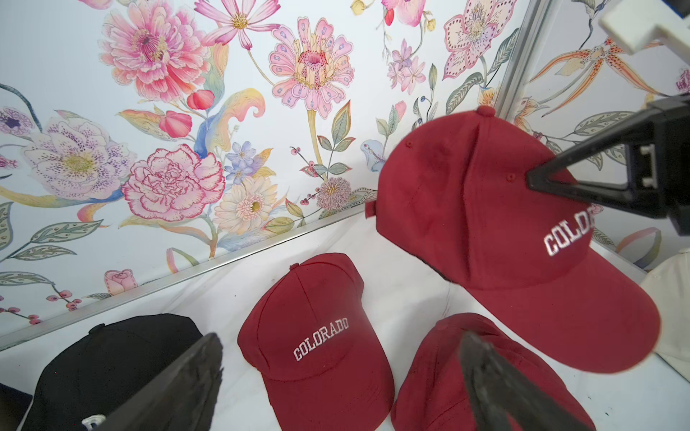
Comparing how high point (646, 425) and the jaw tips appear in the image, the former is lower.
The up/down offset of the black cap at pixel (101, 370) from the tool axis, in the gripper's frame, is 191 mm down.
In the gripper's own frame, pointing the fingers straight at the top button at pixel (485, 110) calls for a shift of 130 mm right and 65 mm up.
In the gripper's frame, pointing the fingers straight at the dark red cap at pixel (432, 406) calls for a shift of 92 mm right and 188 mm down.
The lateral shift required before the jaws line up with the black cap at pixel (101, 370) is 275 mm left.
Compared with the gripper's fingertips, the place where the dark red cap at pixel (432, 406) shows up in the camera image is lower.
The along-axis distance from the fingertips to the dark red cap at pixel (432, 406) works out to 72 mm.
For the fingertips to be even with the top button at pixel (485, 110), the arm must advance 171 mm.
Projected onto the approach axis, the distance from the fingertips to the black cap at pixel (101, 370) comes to 107 mm.
